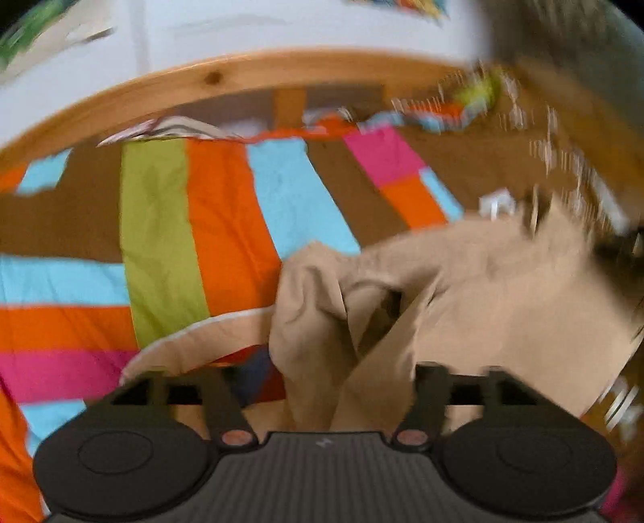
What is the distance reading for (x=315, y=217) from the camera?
13.59 inches

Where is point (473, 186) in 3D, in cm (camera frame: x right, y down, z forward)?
(22.0, -14.0, 39.2)

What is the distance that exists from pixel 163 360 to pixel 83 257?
125mm

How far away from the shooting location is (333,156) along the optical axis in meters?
0.409

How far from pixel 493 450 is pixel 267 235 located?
30.9cm

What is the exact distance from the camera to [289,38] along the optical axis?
36.3 centimetres

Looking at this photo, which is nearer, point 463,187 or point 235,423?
point 235,423

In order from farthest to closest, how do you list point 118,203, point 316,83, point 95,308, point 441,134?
point 441,134 > point 316,83 > point 118,203 > point 95,308

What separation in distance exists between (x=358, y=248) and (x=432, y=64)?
1.316ft

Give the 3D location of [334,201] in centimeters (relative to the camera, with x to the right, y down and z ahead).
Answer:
(1.0, -9.8, 36.2)

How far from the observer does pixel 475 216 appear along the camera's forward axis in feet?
1.166

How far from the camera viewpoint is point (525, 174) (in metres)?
0.389

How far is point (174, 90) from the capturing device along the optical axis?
11.98 inches

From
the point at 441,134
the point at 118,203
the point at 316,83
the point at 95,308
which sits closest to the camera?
the point at 95,308

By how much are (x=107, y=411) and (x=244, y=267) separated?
0.844 feet

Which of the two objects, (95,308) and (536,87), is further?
(536,87)

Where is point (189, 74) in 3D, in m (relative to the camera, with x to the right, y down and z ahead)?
(-0.182, -0.276, 0.298)

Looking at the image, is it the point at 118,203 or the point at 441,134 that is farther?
the point at 441,134

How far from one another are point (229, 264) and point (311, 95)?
304 mm

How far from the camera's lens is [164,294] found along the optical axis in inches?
10.13

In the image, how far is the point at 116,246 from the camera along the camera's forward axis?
0.236 metres

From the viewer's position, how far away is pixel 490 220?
34.4 cm

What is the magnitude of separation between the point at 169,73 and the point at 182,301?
0.306m
